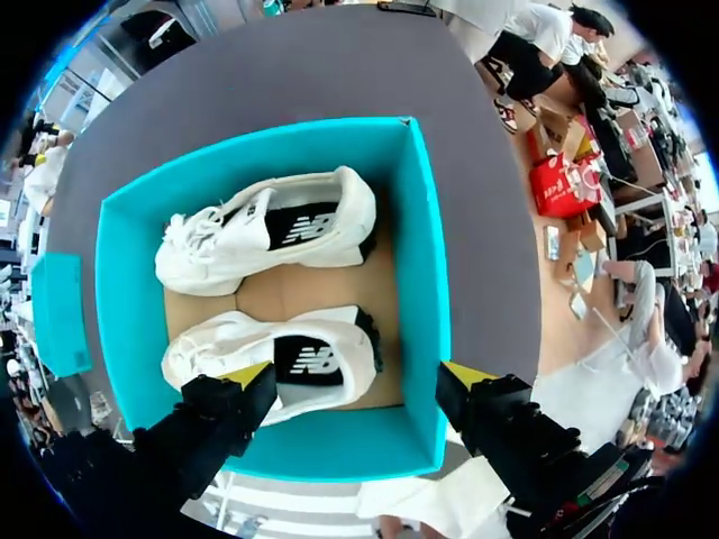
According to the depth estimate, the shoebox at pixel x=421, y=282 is one hundred eighty-six millimetres from the camera.
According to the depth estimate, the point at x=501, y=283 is two hundred ninety-seven millimetres from the camera.
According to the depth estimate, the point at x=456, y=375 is eighty-four millimetres from the camera.
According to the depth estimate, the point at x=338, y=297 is two hundred eighty-five millimetres from the camera.
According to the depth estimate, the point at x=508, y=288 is two hundred ninety-seven millimetres from the camera.
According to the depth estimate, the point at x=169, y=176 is one hundred sixty-nine millimetres from the camera.
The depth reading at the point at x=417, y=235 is one hundred eighty-nine millimetres.
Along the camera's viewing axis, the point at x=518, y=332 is two hundred ninety-four millimetres out.
